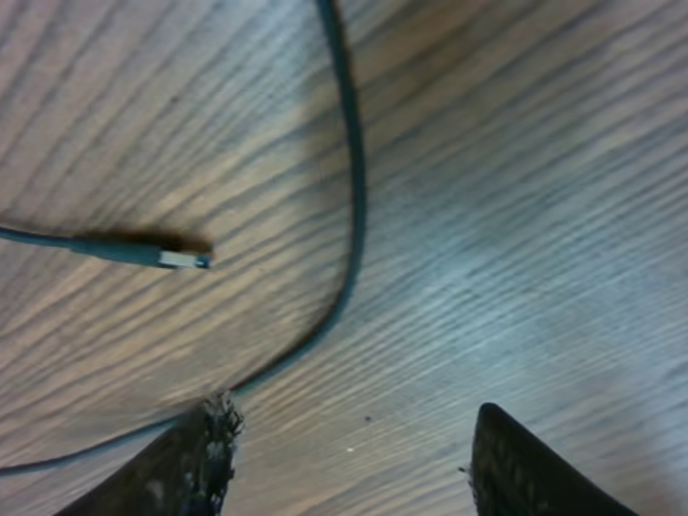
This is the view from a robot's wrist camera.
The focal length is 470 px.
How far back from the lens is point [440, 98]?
approx. 13.3 cm
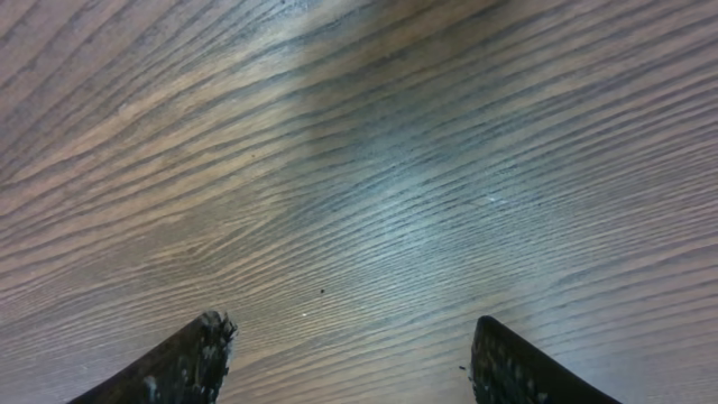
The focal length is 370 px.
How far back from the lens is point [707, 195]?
approx. 14.9 cm
